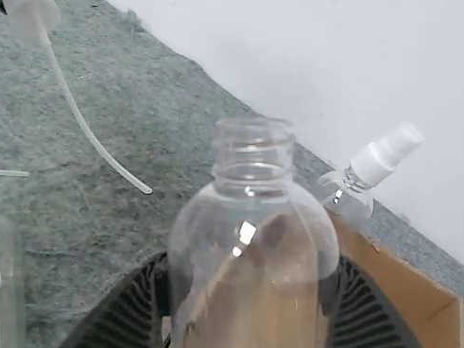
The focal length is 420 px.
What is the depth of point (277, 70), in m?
0.470
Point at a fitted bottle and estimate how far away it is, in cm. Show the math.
Pixel: (344, 192)
Edge pixels: (335, 213), (387, 133)
Size in pixels = sqrt((387 - 335)**2 + (213 - 133)**2) = 95 px
Real size ~ 6.5 cm
Depth = focal length * real size / size in pixels = 420 * 6.5 / 95 = 28.7 cm
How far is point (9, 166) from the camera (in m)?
0.290
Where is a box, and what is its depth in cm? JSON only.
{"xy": [433, 311], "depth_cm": 31.8}
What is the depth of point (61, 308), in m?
0.235
